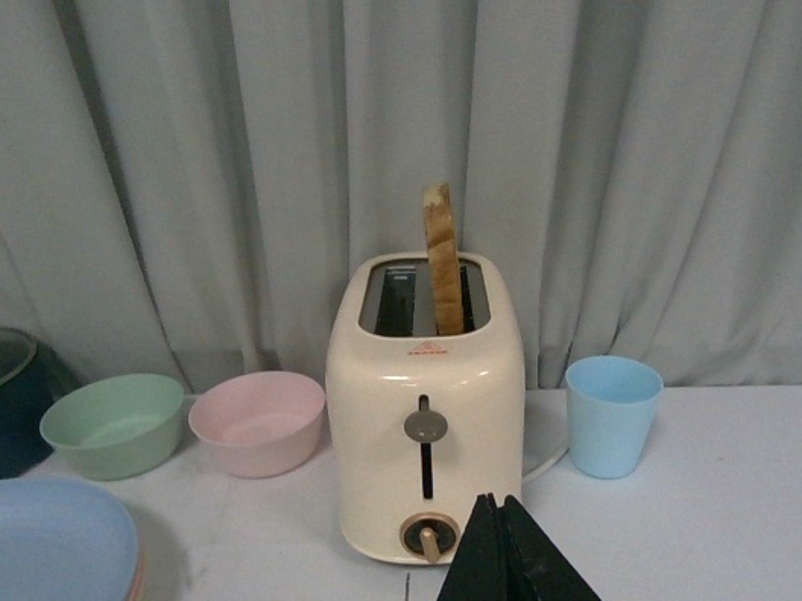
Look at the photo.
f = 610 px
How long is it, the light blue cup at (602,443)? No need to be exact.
Around 103 mm, longest side.
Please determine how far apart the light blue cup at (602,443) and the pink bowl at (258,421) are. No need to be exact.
Looks like 320 mm.
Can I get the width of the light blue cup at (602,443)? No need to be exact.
Maybe 65 mm.
